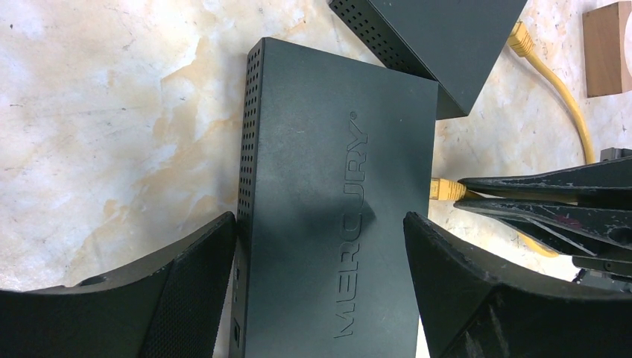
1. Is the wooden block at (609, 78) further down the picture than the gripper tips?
nope
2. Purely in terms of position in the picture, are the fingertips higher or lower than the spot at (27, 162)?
lower
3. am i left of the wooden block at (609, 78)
yep
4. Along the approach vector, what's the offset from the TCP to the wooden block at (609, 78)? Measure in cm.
16.8
